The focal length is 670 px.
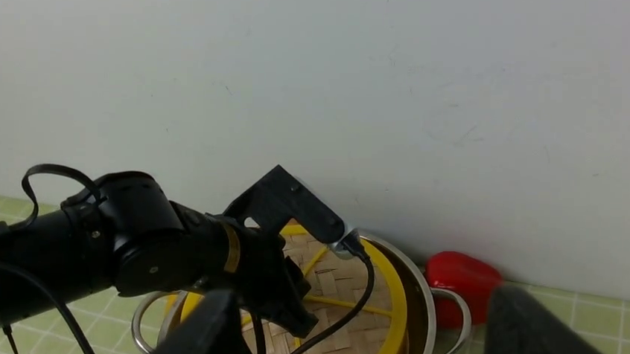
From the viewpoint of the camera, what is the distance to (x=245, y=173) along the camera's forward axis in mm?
815

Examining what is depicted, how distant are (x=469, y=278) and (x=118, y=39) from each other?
456mm

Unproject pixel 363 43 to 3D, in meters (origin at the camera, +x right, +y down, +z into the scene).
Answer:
(0.045, -0.125, 0.628)

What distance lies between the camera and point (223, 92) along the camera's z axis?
2.418ft

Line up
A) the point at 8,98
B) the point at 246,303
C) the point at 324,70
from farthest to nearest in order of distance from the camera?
the point at 8,98 → the point at 324,70 → the point at 246,303

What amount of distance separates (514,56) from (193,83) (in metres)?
0.348

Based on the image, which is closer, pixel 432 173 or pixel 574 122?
pixel 574 122

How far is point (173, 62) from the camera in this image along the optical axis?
0.735 meters

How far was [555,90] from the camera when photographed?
58.7 centimetres

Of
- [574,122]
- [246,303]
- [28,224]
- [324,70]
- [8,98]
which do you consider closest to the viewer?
[28,224]

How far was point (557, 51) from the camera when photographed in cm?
56.2

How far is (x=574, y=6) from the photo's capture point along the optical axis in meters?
0.530

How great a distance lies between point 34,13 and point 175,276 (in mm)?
461

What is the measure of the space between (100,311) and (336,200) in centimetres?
32.9

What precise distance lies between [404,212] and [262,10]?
276mm

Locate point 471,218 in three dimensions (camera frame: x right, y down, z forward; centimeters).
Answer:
(16.9, 4.5, 72.7)

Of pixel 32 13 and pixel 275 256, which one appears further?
pixel 32 13

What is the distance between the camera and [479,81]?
610mm

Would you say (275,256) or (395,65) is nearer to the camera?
(275,256)

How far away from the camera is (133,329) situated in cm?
71.6

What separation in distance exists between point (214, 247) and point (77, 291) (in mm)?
95

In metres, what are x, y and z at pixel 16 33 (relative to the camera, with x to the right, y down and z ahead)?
(-0.345, -0.168, 0.796)

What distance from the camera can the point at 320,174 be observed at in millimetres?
769
